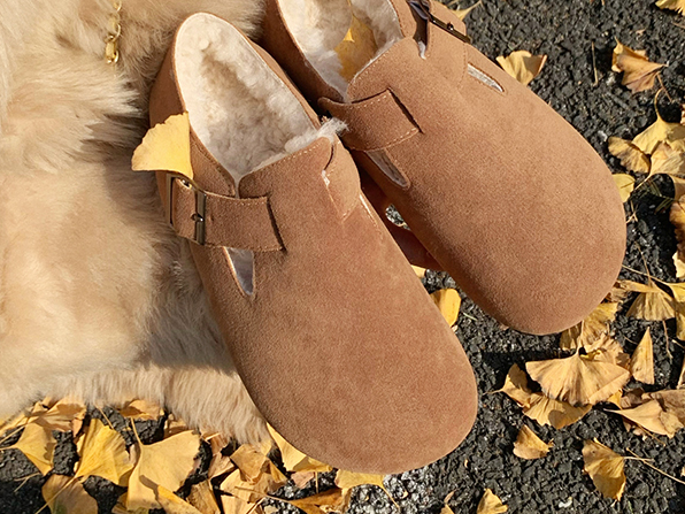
the tan suede clog shoe @ (306,265) range from camera (centimetres)	52
the point at (104,204)–the tan suede clog shoe @ (306,265) distance (centimetres)	10
3D dist the point at (395,114) to the point at (270,107) (centimetres)	6
depth reading for the point at (291,416) (centimetres)	53
depth at the point at (104,204) (centimetres)	52
depth reading for the point at (270,107) (centimetres)	55
